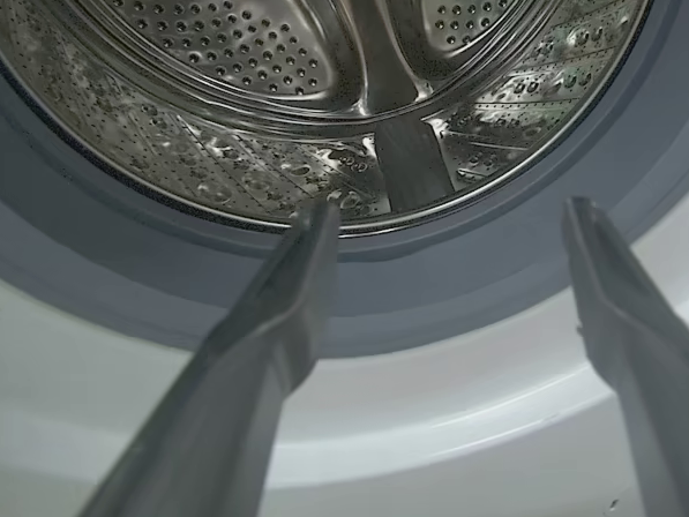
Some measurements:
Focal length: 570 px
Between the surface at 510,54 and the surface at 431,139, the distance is 0.13 m.
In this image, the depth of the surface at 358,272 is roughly 0.31 m.
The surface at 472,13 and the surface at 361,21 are 0.12 m apart.
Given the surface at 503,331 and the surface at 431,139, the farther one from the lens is the surface at 431,139.
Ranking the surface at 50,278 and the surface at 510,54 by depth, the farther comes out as the surface at 510,54.
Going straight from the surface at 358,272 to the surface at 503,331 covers 0.08 m.
